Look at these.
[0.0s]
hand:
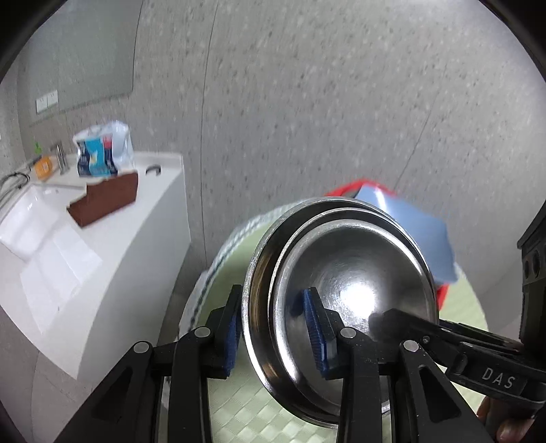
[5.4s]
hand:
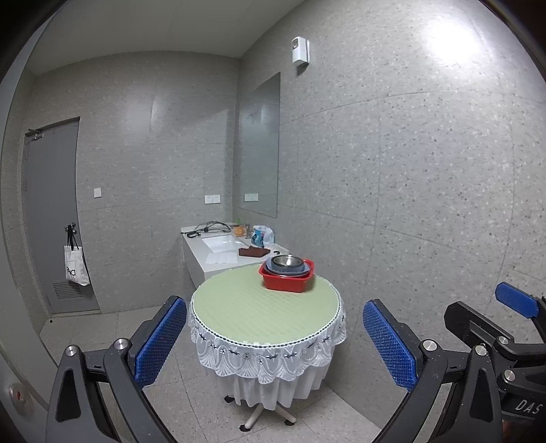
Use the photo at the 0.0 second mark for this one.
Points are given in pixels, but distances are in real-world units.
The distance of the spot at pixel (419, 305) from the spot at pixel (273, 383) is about 15.0 cm.
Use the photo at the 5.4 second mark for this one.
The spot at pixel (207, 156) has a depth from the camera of 209.7 cm.
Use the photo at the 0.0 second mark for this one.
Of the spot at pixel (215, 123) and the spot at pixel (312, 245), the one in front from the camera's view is the spot at pixel (312, 245).
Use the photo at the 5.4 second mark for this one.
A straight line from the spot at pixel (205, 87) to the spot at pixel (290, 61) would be 124.4 cm long.
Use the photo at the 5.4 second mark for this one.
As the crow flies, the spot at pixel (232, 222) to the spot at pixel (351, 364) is 190.5 cm.
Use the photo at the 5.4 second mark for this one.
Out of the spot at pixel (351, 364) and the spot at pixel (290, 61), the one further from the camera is the spot at pixel (290, 61).
